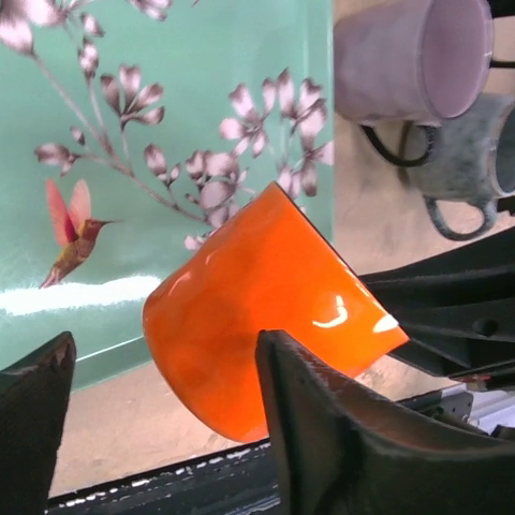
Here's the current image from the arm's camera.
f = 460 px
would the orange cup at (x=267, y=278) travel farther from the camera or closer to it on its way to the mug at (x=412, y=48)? farther
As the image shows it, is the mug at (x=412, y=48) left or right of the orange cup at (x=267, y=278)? right
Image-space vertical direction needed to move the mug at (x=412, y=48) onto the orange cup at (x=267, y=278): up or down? down
